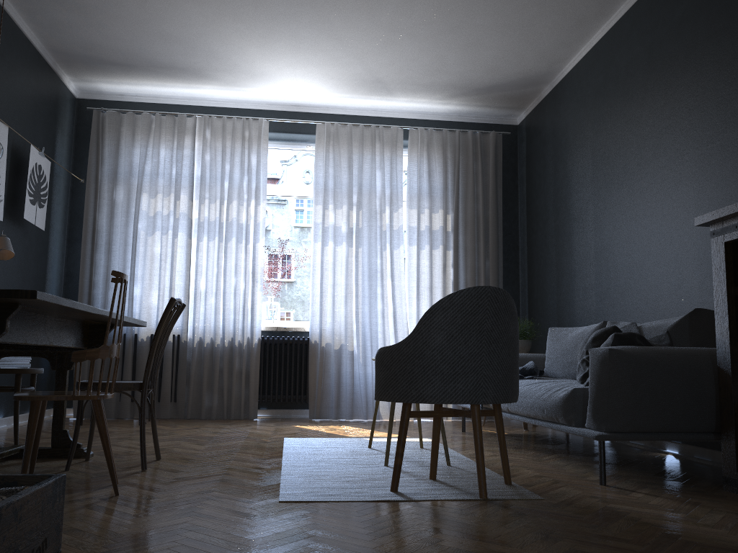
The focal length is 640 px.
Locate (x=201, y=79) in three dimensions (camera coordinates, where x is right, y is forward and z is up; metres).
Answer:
(-1.49, 5.69, 1.84)

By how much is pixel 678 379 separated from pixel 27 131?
4.81m

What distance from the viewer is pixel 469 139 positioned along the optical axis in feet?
20.4

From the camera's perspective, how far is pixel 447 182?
20.1ft

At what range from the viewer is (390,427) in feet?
10.6

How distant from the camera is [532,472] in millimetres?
3044

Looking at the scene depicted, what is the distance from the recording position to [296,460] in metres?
3.30

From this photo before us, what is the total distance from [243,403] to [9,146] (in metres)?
2.74

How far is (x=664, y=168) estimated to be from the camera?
12.8 feet

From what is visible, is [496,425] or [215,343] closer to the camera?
[496,425]

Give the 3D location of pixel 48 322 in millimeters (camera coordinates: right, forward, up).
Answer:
(-1413, 2820, -157)

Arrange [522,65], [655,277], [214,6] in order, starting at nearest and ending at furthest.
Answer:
[655,277] < [214,6] < [522,65]

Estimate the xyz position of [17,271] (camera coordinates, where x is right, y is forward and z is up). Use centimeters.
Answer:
(-266, 483, 12)

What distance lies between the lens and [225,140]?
234 inches

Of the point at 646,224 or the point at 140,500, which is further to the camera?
the point at 646,224

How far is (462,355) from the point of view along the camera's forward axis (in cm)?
245

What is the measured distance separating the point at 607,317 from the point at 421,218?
2.11 metres

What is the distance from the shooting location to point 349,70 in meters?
5.48

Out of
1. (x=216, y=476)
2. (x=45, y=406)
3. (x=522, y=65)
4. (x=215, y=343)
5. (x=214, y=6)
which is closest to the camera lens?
(x=45, y=406)

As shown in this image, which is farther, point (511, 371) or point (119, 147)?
point (119, 147)

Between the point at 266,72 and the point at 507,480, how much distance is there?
164 inches

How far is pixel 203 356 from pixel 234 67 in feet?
8.25

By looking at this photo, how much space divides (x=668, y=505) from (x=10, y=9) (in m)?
5.09
